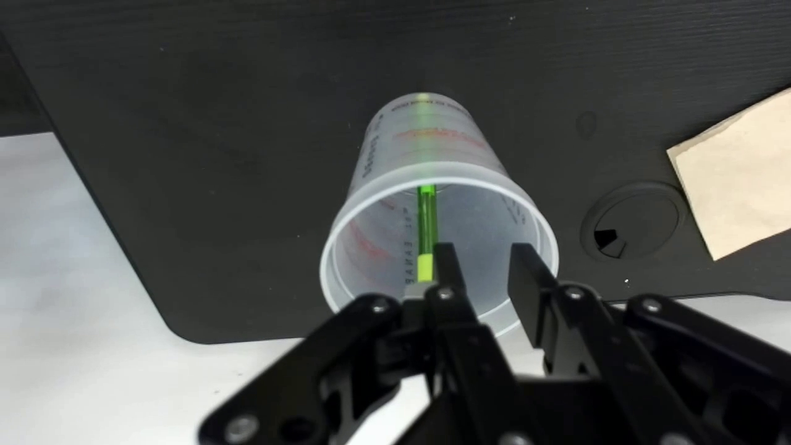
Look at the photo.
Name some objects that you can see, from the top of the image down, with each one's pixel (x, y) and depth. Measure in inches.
translucent plastic cup: [416, 139], 7.2 in
beige paper: [735, 176], 10.9 in
green stick: [427, 212], 8.3 in

